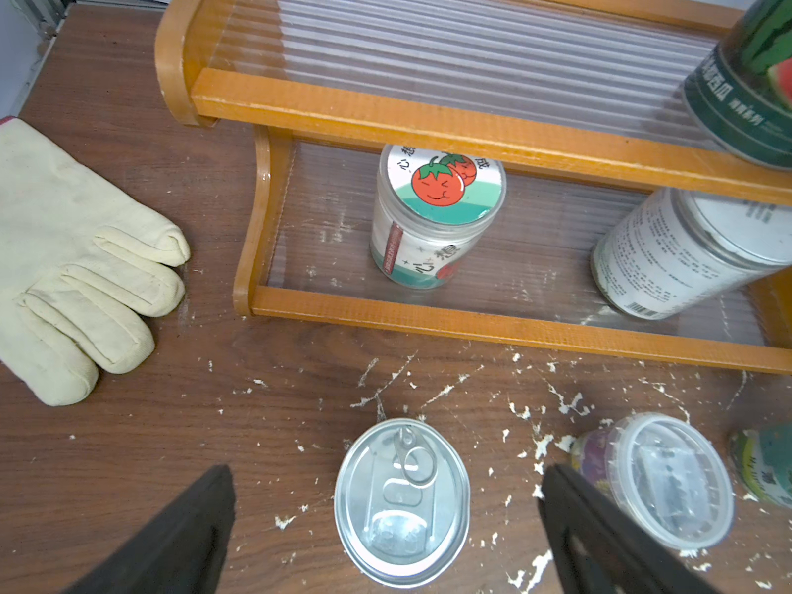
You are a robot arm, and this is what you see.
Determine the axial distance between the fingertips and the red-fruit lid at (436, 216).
13.8 centimetres

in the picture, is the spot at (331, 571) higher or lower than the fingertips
lower

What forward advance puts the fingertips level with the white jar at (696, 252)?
14.4 centimetres

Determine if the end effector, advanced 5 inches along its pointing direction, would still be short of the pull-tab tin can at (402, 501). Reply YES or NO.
NO

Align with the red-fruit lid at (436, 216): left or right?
right

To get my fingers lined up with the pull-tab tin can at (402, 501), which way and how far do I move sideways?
1.1 centimetres right

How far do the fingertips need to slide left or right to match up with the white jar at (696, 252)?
20.6 centimetres right

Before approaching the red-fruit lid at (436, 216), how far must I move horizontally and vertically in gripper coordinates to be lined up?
3.3 centimetres right, 3.6 centimetres up

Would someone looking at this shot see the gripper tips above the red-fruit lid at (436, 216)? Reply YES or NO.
NO

